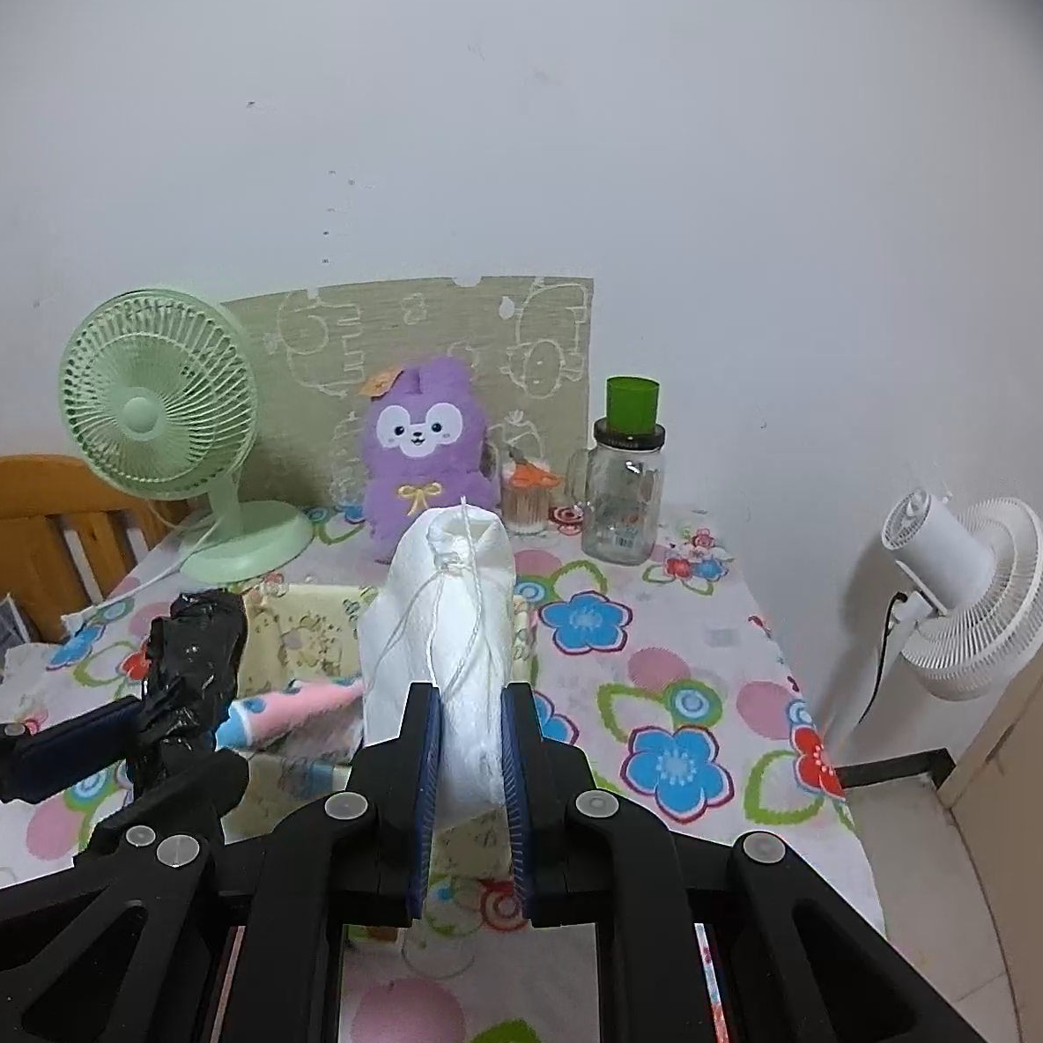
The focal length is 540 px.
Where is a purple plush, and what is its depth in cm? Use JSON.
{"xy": [425, 434], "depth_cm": 54.9}
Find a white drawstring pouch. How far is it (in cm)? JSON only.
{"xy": [434, 625], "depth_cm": 13.1}
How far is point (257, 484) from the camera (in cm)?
70.0
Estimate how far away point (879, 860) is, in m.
0.819
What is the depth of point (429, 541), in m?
0.146
